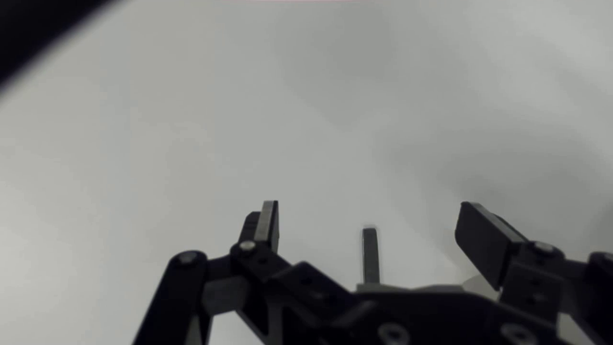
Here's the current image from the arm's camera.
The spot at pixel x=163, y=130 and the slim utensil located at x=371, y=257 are 18 centimetres apart.
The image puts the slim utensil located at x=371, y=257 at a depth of 24 centimetres.
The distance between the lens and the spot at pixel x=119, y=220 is 24 centimetres.
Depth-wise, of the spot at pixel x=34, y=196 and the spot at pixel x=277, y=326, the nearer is the spot at pixel x=277, y=326.
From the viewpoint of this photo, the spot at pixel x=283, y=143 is 24 centimetres away.
